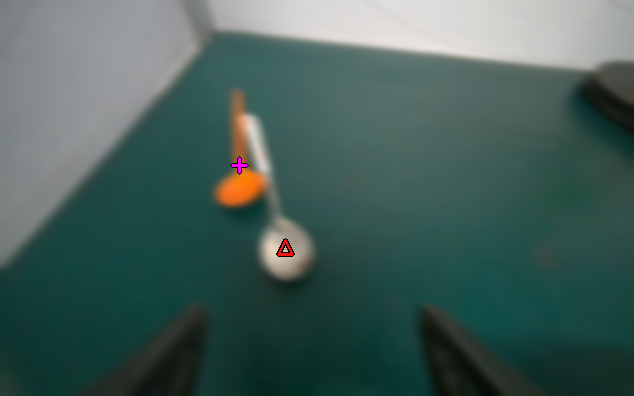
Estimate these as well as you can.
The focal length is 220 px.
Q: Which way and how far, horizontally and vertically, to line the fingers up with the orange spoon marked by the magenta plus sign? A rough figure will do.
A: 72 millimetres to the left, 14 millimetres up.
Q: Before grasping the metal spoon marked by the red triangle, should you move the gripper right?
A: No.
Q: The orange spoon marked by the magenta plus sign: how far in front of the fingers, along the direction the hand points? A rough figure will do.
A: Roughly 141 millimetres.
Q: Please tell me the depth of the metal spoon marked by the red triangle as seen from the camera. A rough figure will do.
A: Roughly 152 millimetres.
